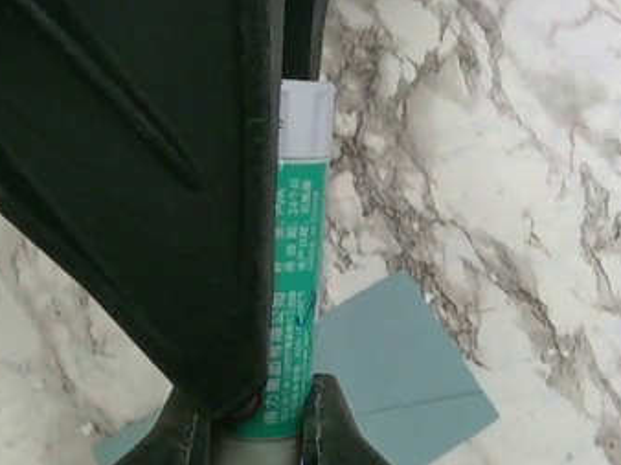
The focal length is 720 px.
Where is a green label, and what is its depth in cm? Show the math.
Position in the image: (278, 418)
Edge pixels: (267, 436), (315, 163)
Apparent size = sqrt((315 - 267)^2 + (436 - 163)^2) = 277 px
Actual size: about 4.7 cm
Distance = focal length * actual size / apparent size = 720 * 4.7 / 277 = 12.2 cm
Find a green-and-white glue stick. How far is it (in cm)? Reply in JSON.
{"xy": [256, 451], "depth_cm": 12.5}
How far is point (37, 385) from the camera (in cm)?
42.4
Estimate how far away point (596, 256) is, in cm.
48.3
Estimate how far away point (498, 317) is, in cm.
46.5
